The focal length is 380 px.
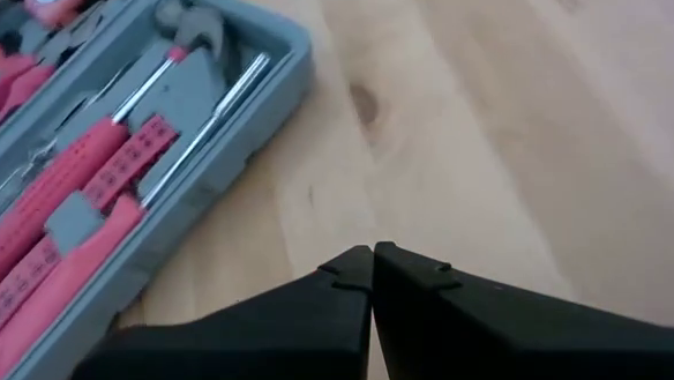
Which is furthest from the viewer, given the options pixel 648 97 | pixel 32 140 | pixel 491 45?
pixel 32 140

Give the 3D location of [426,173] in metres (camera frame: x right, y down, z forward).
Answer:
(0.036, -0.006, 0.151)

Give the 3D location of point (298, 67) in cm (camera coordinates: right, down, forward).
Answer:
(-1.7, -5.3, 16.3)

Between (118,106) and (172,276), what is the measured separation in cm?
9.5

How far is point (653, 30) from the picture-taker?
0.15 meters

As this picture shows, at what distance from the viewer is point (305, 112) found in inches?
7.18

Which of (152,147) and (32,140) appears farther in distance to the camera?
(32,140)

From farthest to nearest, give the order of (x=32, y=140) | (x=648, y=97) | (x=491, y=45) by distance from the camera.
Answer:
1. (x=32, y=140)
2. (x=491, y=45)
3. (x=648, y=97)

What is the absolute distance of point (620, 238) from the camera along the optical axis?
123 millimetres

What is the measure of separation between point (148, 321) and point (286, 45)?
0.14 m

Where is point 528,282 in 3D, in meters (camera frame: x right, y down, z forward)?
(0.064, 0.031, 0.125)

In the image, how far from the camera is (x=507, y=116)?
6.02 inches

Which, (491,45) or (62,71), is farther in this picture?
(62,71)

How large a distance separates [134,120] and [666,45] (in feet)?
0.77

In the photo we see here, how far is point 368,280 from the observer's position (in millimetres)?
70

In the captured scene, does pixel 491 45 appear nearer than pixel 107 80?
Yes

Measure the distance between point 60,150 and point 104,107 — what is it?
0.03 meters

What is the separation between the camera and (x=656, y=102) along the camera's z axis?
13.9 centimetres

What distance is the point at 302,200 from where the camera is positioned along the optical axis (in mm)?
162

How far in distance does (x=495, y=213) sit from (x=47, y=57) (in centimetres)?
27.4

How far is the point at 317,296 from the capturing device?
58 millimetres

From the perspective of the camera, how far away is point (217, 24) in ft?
0.62

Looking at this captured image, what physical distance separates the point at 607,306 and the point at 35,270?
0.22m
